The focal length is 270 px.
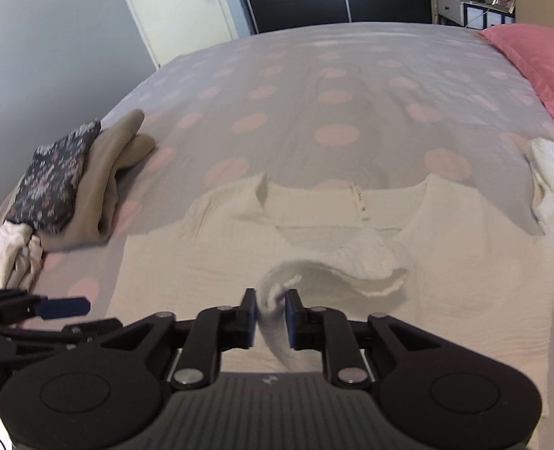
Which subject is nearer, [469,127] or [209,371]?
[209,371]

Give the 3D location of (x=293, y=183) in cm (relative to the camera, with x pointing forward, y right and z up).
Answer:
(37.2, 2.3, 5.6)

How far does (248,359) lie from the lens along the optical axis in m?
0.21

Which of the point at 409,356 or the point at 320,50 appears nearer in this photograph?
the point at 409,356

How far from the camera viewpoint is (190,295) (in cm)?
28.9

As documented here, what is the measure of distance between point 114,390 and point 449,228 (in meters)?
0.33

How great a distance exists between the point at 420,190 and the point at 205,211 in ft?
0.92

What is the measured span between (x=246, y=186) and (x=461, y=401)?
0.34m

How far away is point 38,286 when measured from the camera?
0.36 metres

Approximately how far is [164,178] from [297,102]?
0.30 meters

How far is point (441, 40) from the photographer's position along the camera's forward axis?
2.399ft

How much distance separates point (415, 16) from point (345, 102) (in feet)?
6.39

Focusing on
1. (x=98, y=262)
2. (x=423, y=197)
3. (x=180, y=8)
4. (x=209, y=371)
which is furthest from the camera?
(x=180, y=8)

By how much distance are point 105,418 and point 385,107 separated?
554 mm

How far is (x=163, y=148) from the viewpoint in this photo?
20.86 inches

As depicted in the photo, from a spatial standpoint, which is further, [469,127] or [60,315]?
[469,127]

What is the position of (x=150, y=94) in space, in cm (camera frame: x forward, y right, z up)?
(87.9, -46.6, 48.8)

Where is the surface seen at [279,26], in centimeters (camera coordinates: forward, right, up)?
(185.1, 2.9, 161.7)

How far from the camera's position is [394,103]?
0.47 meters

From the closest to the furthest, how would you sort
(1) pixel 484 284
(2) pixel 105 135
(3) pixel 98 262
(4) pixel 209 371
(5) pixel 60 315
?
(4) pixel 209 371, (5) pixel 60 315, (1) pixel 484 284, (3) pixel 98 262, (2) pixel 105 135

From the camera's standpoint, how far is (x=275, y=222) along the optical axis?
33.3cm

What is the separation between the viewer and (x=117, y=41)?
1.65 m

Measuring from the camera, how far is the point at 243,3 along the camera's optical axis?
169.9cm
